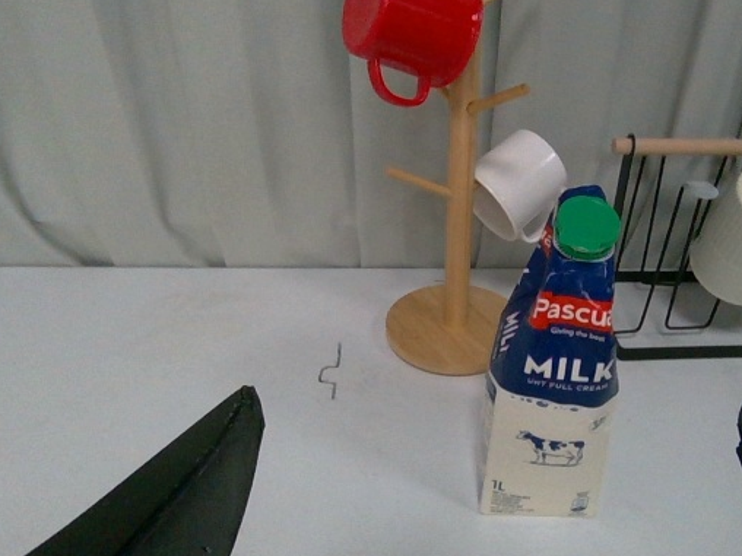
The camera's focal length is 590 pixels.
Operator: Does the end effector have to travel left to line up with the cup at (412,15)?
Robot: yes
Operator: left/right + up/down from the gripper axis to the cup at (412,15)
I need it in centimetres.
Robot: left 2.3, up 2.8
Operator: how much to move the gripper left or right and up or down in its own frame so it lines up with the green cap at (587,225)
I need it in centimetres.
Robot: right 6.3, down 4.9
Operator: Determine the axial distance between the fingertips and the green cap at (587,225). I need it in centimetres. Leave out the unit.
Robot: 17.2
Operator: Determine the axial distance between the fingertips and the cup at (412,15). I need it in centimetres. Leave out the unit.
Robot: 30.1
